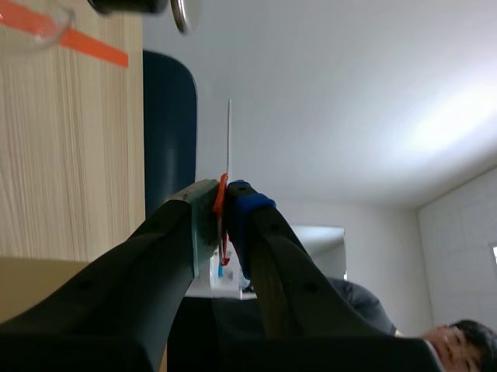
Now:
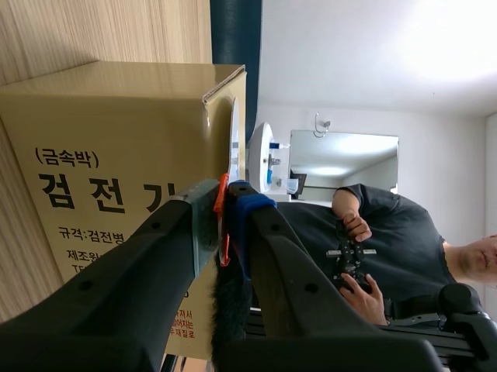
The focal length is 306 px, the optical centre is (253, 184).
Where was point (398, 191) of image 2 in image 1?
[348, 280]
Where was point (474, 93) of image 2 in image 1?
[403, 189]
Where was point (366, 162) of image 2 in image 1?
[316, 250]
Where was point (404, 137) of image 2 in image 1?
[350, 227]
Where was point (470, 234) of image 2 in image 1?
[420, 323]
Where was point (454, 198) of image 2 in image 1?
[400, 285]
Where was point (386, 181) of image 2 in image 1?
[336, 270]
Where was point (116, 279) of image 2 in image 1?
on the gripper
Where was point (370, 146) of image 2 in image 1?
[319, 235]
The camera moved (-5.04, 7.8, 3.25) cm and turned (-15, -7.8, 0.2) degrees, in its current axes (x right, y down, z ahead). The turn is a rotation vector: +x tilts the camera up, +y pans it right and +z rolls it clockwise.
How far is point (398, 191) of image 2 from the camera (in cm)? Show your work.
In image 1: (348, 280)
Lens distortion: small
With the camera's turn undone = (348, 280) rotated by (15, 7.8, -0.2) degrees = (391, 199)
Parallax in y = 199 - 191 = 8 px, too small to triangulate
Depth ≈ 245.2 cm
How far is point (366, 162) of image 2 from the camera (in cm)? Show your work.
In image 1: (316, 250)
Lens distortion: small
With the camera's turn undone = (316, 250) rotated by (15, 7.8, -0.2) degrees = (359, 169)
Parallax in x = 359 - 366 = -7 px, too small to triangulate
Depth ≈ 286.2 cm
